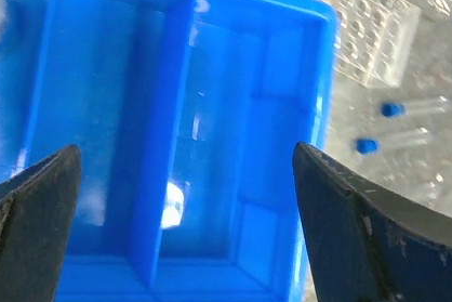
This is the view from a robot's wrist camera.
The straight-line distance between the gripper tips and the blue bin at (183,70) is 11.6 centimeters.
